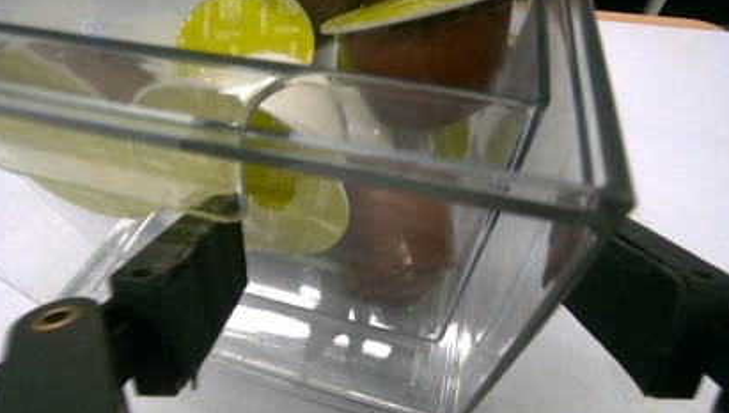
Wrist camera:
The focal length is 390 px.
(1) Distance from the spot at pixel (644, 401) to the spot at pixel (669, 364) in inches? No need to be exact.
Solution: 3 in
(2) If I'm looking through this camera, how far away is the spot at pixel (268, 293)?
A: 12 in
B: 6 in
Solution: B
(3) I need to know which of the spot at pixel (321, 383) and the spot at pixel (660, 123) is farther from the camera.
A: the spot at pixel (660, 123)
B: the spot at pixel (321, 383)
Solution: A
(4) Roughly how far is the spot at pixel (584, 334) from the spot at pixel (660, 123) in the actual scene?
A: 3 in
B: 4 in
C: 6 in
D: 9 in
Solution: C
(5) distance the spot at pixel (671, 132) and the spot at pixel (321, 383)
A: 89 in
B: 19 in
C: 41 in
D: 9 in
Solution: D
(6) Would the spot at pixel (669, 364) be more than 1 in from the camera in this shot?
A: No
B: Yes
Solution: B
